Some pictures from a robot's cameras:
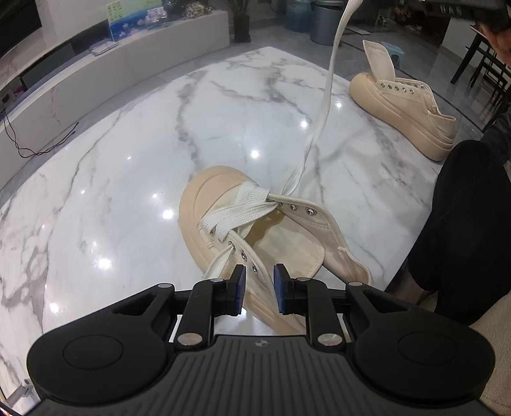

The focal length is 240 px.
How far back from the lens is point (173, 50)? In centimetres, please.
120.5 centimetres
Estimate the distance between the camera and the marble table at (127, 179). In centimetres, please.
32.0 centimetres
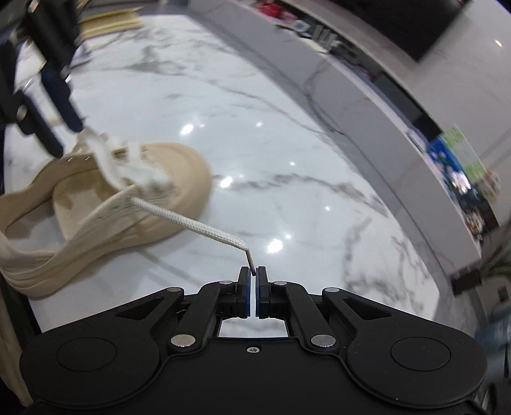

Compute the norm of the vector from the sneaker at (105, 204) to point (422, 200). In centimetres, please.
153.1 centimetres
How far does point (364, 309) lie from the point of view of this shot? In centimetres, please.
7.5 centimetres
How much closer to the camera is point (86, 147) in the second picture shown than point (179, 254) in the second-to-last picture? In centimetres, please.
11.0 centimetres
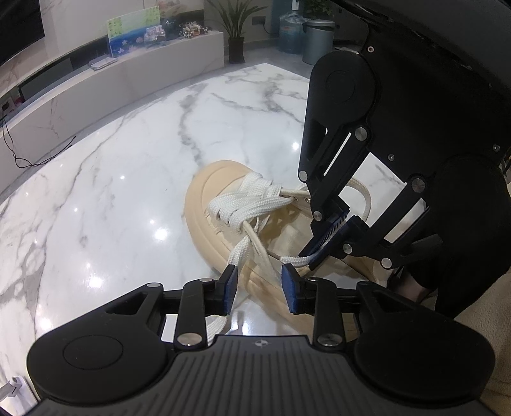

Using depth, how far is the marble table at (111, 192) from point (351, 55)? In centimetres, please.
35.1 centimetres
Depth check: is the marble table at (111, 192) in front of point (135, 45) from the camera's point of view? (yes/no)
yes
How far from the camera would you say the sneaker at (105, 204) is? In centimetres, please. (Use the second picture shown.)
14.2 centimetres
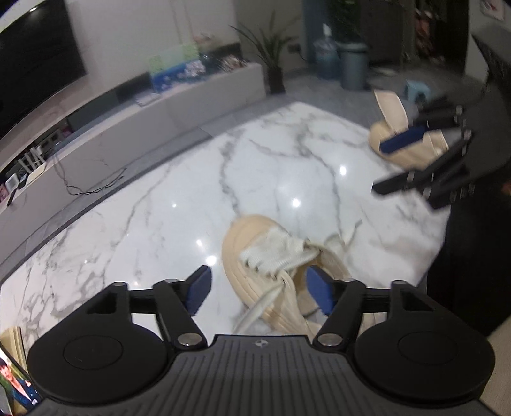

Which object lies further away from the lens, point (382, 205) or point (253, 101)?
point (253, 101)
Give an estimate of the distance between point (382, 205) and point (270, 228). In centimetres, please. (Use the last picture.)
23.2 centimetres
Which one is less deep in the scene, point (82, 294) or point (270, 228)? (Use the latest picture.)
point (270, 228)
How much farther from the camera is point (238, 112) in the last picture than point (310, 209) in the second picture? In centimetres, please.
128.7 centimetres
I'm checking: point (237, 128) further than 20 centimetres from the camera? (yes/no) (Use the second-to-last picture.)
yes
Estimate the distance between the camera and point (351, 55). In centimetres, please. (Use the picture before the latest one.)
9.3 centimetres
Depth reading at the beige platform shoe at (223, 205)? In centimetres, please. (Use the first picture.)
22.4 centimetres
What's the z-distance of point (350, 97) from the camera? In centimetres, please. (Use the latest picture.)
166.9 centimetres
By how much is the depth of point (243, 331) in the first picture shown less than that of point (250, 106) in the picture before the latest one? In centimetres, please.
23.7 centimetres
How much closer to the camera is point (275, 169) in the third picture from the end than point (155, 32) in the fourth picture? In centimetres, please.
81.0 centimetres
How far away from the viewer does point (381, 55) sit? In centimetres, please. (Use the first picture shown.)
35.7 centimetres
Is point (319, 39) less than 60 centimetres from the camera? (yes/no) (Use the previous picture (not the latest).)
no
